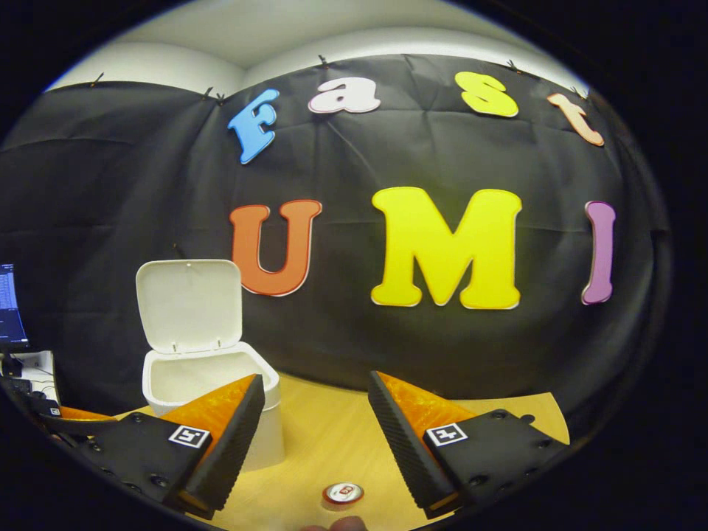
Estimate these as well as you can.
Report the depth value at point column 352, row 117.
I'd estimate 55.9 centimeters.
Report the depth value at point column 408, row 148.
I'd estimate 52.5 centimeters.
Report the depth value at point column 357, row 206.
I'd estimate 56.1 centimeters.
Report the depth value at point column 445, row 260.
I'd estimate 49.7 centimeters.
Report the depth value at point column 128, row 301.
I'd estimate 53.7 centimeters.
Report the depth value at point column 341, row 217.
I'd estimate 57.2 centimeters.
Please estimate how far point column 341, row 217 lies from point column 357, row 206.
My estimate is 5.1 centimeters.
